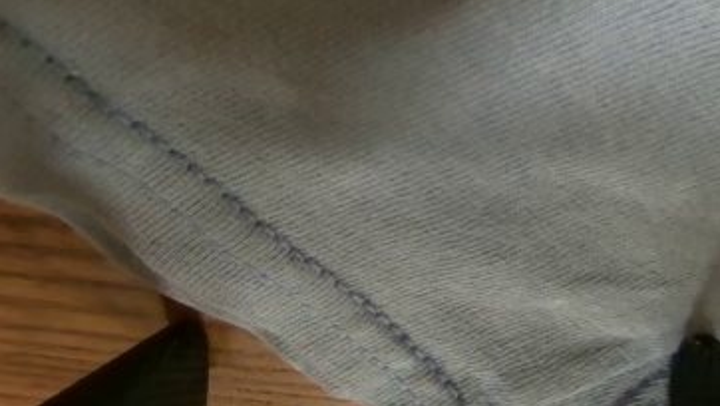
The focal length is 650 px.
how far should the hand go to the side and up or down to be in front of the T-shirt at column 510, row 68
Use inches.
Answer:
Right 0.3 in, up 1.9 in
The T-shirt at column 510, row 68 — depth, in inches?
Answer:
2.7 in
